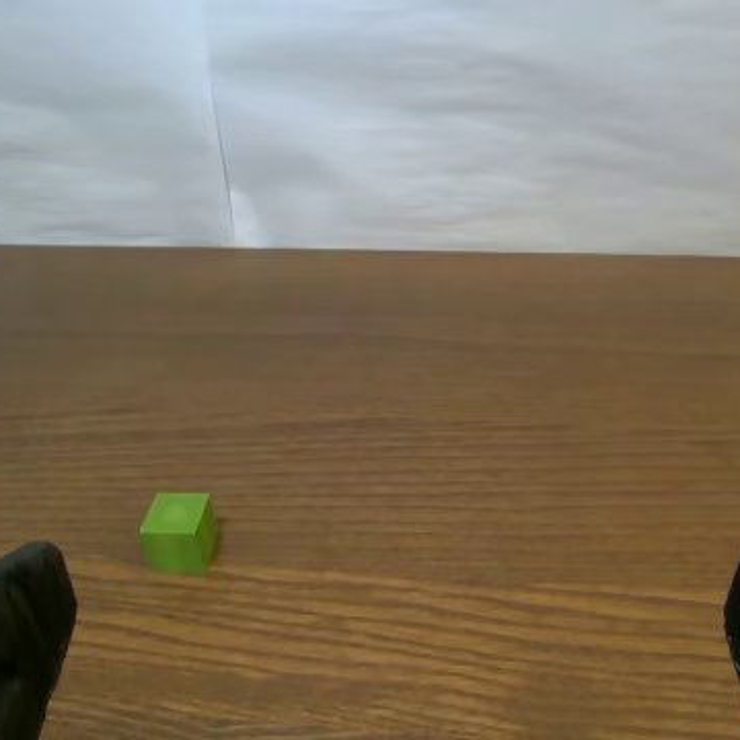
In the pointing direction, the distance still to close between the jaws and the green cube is 161 millimetres.
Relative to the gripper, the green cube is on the left.
